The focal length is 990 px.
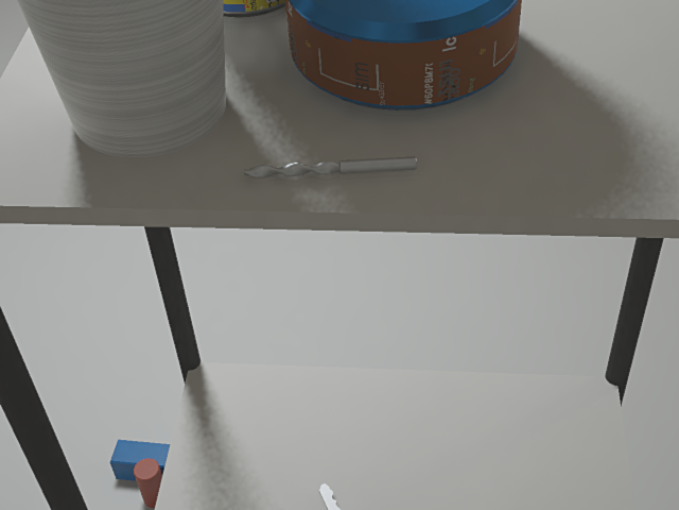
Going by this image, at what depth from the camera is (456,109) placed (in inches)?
13.63

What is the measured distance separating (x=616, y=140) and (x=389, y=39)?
8.3 centimetres

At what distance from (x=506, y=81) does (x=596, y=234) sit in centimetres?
7.6

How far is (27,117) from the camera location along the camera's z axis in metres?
0.35

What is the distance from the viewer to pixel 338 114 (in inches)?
13.69

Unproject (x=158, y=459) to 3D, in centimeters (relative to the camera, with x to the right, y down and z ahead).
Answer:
(-17.8, 20.1, 97.4)

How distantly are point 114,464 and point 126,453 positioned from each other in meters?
0.02

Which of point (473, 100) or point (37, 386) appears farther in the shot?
point (37, 386)

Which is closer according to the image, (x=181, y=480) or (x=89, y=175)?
(x=89, y=175)

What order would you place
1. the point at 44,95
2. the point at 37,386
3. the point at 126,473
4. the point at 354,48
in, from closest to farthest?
the point at 354,48
the point at 44,95
the point at 126,473
the point at 37,386

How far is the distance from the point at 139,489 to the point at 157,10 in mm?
741

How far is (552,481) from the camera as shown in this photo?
23.68 inches

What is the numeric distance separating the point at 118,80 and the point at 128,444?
73.4cm

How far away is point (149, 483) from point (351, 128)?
0.68 m

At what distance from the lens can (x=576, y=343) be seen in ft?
3.59

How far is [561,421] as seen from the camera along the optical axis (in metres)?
0.63

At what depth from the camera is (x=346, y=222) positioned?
0.31 m

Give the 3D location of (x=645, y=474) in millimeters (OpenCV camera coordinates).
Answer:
(301, 215, 973)

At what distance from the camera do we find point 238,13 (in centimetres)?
39.0

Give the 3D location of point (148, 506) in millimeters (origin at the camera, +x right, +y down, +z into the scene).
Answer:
(-188, 246, 973)

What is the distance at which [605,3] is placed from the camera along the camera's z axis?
0.39m

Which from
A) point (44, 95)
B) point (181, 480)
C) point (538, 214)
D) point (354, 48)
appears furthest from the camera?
point (181, 480)
